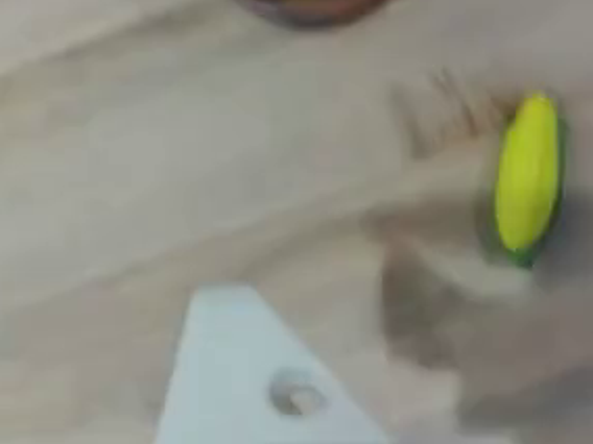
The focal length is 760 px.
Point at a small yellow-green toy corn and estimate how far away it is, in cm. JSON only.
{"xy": [527, 203], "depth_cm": 41.0}
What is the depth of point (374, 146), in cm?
46.0
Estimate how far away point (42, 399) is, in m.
0.460
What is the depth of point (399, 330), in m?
0.441
